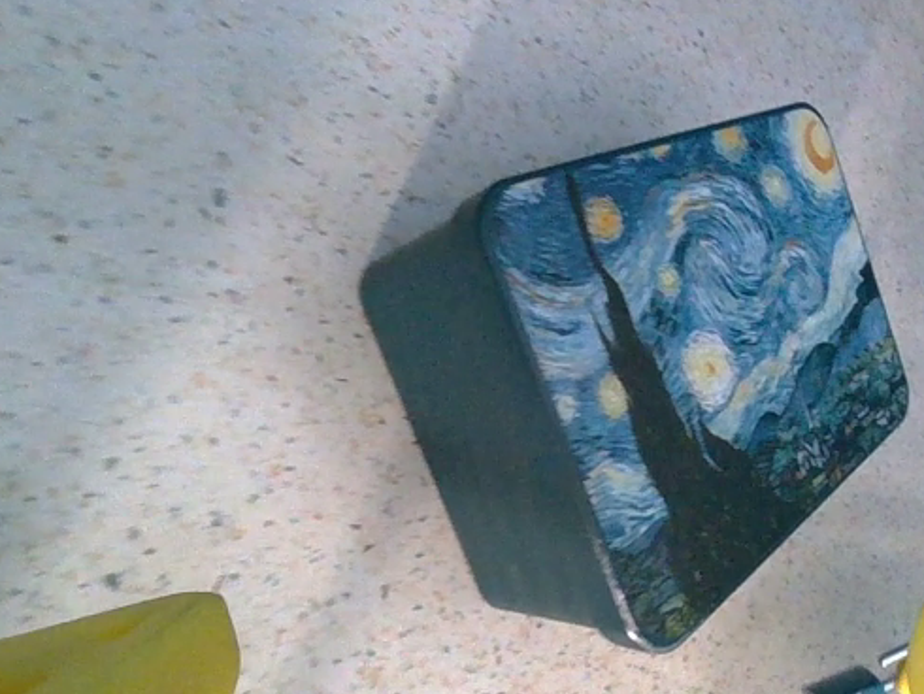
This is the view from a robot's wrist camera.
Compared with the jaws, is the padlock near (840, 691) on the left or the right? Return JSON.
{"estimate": "right"}

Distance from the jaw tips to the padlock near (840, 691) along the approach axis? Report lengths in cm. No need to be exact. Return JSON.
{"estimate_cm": 12}

